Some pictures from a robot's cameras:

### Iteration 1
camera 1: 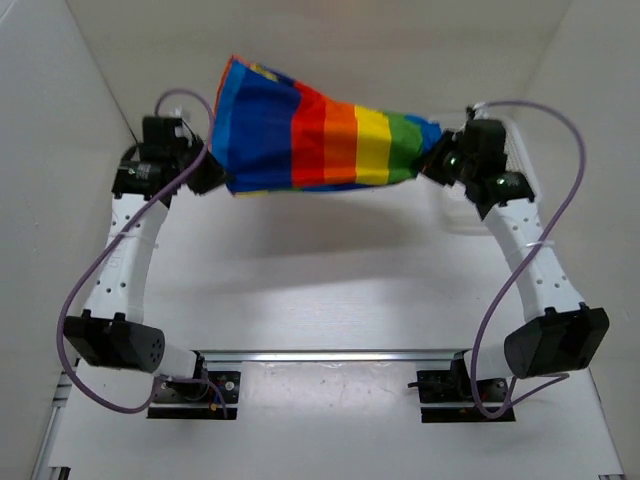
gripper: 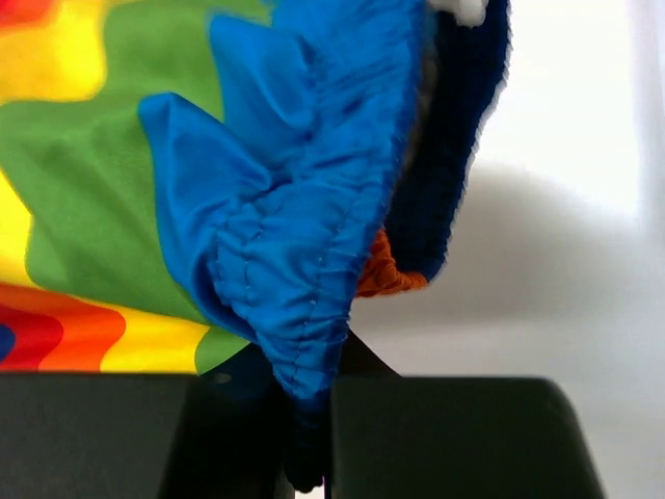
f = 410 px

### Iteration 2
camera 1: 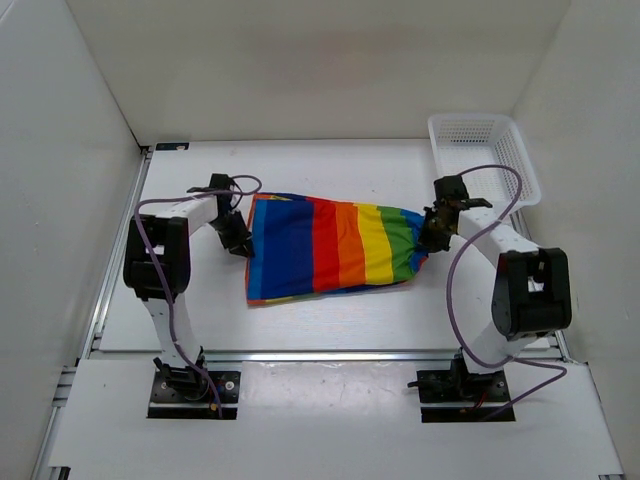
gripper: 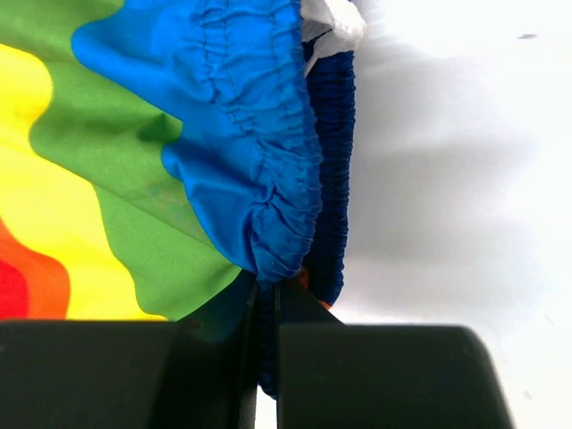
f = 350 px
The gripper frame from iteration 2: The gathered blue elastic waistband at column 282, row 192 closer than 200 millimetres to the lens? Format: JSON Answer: {"estimate": true}
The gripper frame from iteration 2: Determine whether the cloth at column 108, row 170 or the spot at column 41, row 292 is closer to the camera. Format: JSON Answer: {"estimate": "cloth at column 108, row 170"}
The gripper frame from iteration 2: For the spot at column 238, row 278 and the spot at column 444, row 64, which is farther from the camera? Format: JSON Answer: {"estimate": "spot at column 444, row 64"}
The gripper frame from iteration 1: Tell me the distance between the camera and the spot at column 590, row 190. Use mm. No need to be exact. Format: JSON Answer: {"estimate_mm": 348}
